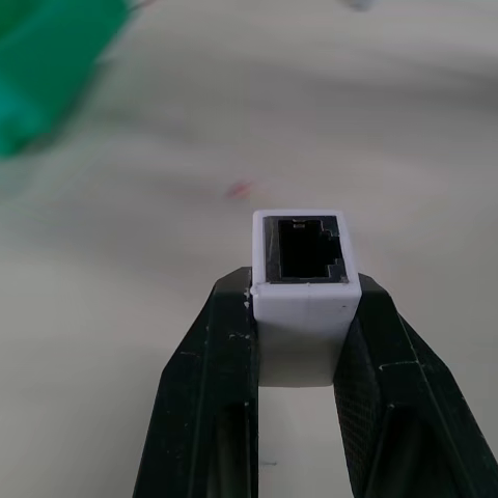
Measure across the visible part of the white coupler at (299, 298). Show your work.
True size ≈ 1.8 cm
Edge pixels: (251, 298), (360, 298)
Size in pixels = 360 − 251 = 109 px
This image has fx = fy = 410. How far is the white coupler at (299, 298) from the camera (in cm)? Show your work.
Distance from the camera = focal length × true size ÷ size in pixels = 410 × 1.8 ÷ 109 = 6.8 cm
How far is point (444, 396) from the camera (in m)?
0.06
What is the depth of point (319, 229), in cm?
8.1
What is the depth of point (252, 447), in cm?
6.1
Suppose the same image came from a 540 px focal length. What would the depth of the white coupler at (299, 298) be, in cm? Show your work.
Distance from the camera = focal length × true size ÷ size in pixels = 540 × 1.8 ÷ 109 = 8.9 cm
